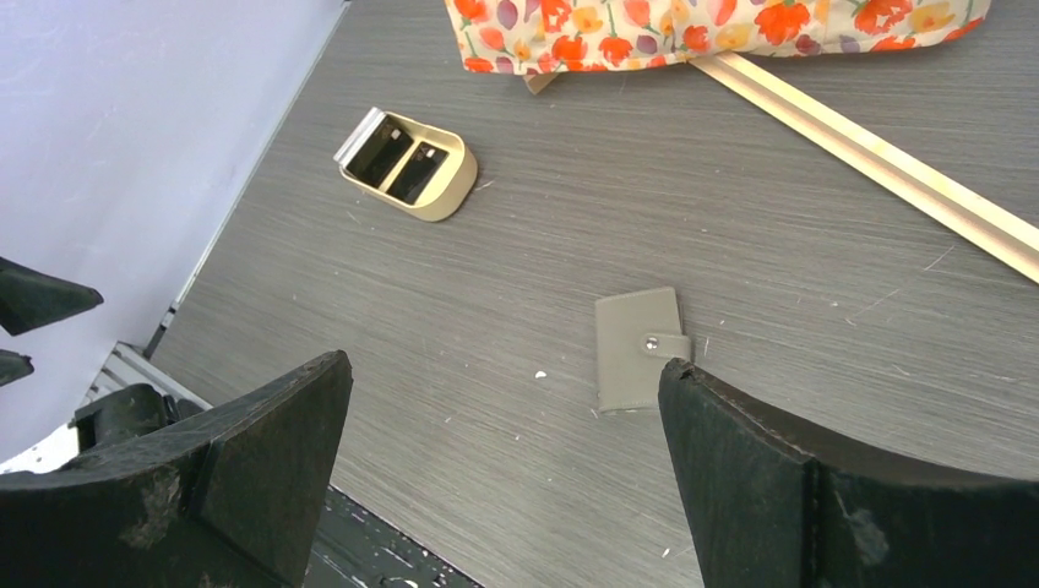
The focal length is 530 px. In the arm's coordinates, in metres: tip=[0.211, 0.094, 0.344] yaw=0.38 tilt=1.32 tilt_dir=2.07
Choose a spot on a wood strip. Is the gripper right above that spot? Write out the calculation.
Wood strip: at (986, 226)
Spot straight below the gripper: (671, 475)
Gap right in the image ≈ 0.244 m
Gap up in the image ≈ 0.156 m
Image right, in the arm's axes = (cos(yaw), sin(yaw)) = (cos(0.38), sin(0.38)) = (0.929, 0.371)
Image up, in the arm's axes = (-sin(yaw), cos(yaw)) = (-0.371, 0.929)
Move = gap right × image right + gap up × image up = 0.244 × (0.929, 0.371) + 0.156 × (-0.371, 0.929) = (0.169, 0.235) m
New position = tip + move = (0.211, 0.094) + (0.169, 0.235) = (0.380, 0.329) m
Distance to move = √(0.169² + 0.235²) = 0.289 m
Lined up (within 0.02 m)? 0.289 ≥ 0.02, so no
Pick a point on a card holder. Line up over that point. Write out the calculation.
Card holder: at (640, 339)
Spot straight below the gripper: (671, 475)
Gap right in the image ≈ -0.010 m
Gap up in the image ≈ 0.112 m
Image right, in the arm's axes = (cos(yaw), sin(yaw)) = (cos(0.38), sin(0.38)) = (0.929, 0.371)
Image up, in the arm's axes = (-sin(yaw), cos(yaw)) = (-0.371, 0.929)
Move = gap right × image right + gap up × image up = -0.010 × (0.929, 0.371) + 0.112 × (-0.371, 0.929) = (-0.051, 0.100) m
New position = tip + move = (0.211, 0.094) + (-0.051, 0.100) = (0.160, 0.194) m
Distance to move = √((-0.051)² + 0.100²) = 0.112 m
Lined up before the move (within 0.02 m)? 0.112 ≥ 0.02, so no
